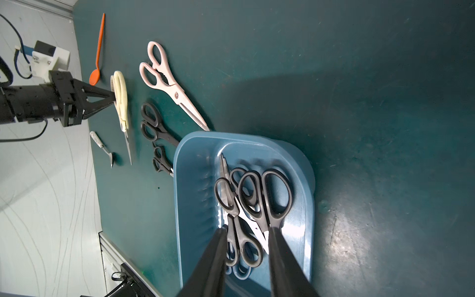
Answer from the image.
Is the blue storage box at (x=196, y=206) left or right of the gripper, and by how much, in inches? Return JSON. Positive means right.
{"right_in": -2.5}
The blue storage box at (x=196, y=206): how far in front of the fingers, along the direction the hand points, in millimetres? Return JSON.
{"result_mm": 116}
